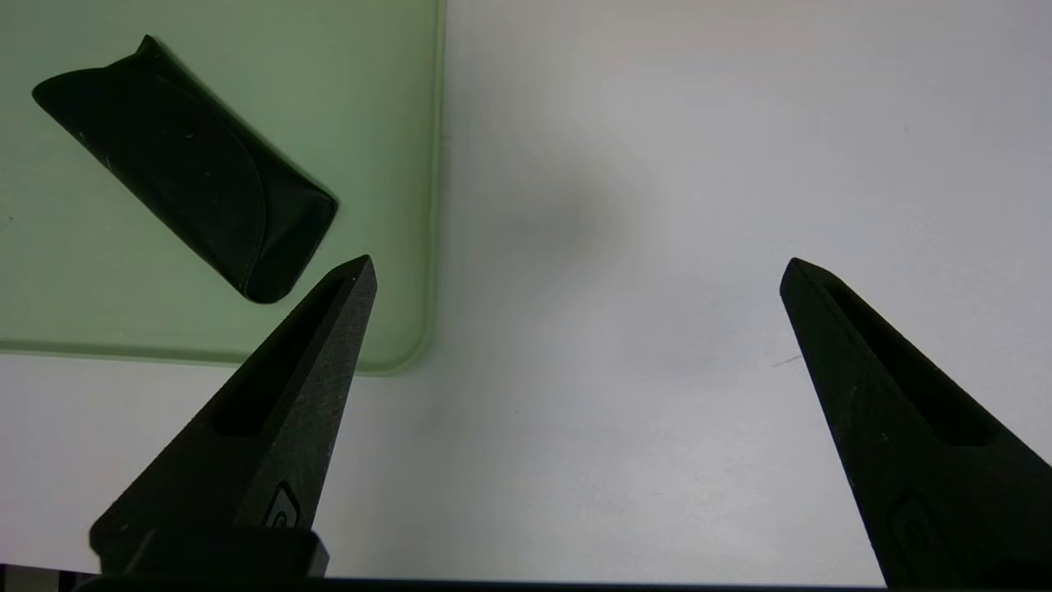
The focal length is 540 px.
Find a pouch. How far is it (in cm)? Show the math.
Location: (189, 173)
Edge pixels: (91, 69), (308, 263)
Span in pixels = √((308 − 91)² + (263 − 69)²) = 291 px
True span ≈ 16.3 cm
Distance from the camera = focal length × true span ÷ span in pixels = 540 × 16.3 ÷ 291 = 30.2 cm
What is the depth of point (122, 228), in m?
0.34
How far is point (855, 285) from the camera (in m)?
0.28
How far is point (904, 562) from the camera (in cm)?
7.6
